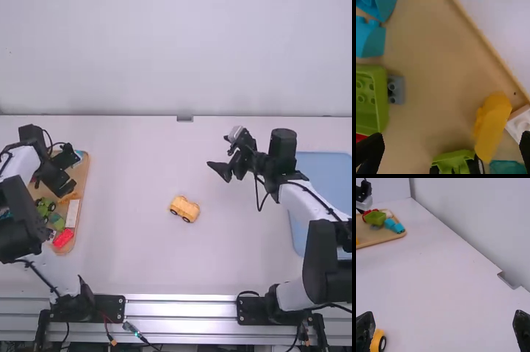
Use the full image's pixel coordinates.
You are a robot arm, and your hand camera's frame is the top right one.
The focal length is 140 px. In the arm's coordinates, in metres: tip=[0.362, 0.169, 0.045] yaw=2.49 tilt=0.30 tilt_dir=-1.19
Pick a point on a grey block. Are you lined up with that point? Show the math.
Grey block: pixel (399, 90)
Spot straight below the gripper: (468, 101)
Offset right in the picture ≈ -0.077 m
Offset up in the picture ≈ 0.010 m
Picture right, in the arm's axes = (cos(yaw), sin(yaw)) = (cos(2.49), sin(2.49)) = (-0.795, 0.606)
Picture up, in the arm's axes = (-sin(yaw), cos(yaw)) = (-0.606, -0.795)
Move = offset right × picture right + offset up × picture up = -0.077 × (-0.795, 0.606) + 0.010 × (-0.606, -0.795) = (0.055, -0.055) m
Goal = tip + move = (0.362, 0.169) + (0.055, -0.055) = (0.417, 0.114) m
Length of the move = √(0.055² + (-0.055)²) = 0.078 m
Lined up (within 0.02 m)? 0.078 ≥ 0.02, so no
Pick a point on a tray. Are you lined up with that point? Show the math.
Tray: pixel (430, 72)
Spot straight below the gripper: (468, 101)
Offset right in the picture ≈ -0.041 m
Offset up in the picture ≈ 0.031 m
Picture right, in the arm's axes = (cos(yaw), sin(yaw)) = (cos(2.49), sin(2.49)) = (-0.795, 0.606)
Picture up, in the arm's axes = (-sin(yaw), cos(yaw)) = (-0.606, -0.795)
Move = offset right × picture right + offset up × picture up = -0.041 × (-0.795, 0.606) + 0.031 × (-0.606, -0.795) = (0.014, -0.049) m
Goal = tip + move = (0.362, 0.169) + (0.014, -0.049) = (0.376, 0.120) m
Length of the move = √(0.014² + (-0.049)²) = 0.051 m
Lined up (within 0.02 m)? 0.051 ≥ 0.02, so no
